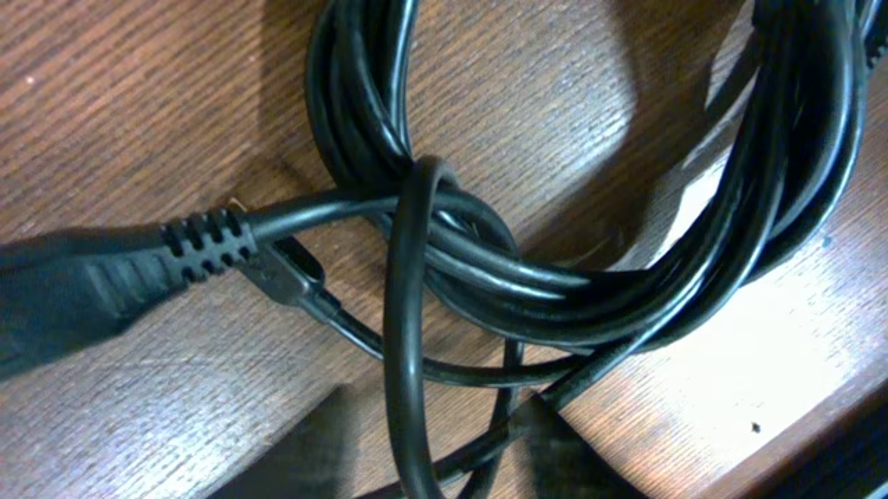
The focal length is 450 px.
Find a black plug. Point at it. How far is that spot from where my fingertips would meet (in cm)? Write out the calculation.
Where the fingertips would meet: pixel (440, 409), depth ≈ 9.5 cm
Black plug: pixel (88, 277), depth ≈ 5.7 cm
Forward = object depth - fingertip depth = 5.7 - 9.5 = -3.8 cm
Right of the fingertips ≈ -4.4 cm
Down from the fingertips ≈ -3.0 cm
Total distance = √(forward² + right² + down²) = √((-3.8)² + (-4.4)² + (-3.0)²) = 6.5 cm
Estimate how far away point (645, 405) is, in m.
0.155
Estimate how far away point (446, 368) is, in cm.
11.7
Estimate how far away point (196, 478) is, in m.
0.126
